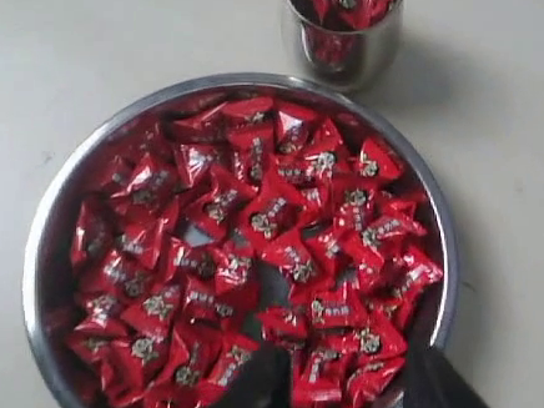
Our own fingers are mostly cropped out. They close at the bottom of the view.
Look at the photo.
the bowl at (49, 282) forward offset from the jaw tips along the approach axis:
20.4 cm
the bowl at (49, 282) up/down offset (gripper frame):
down: 7.6 cm
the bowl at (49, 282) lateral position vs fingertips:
left: 16.1 cm
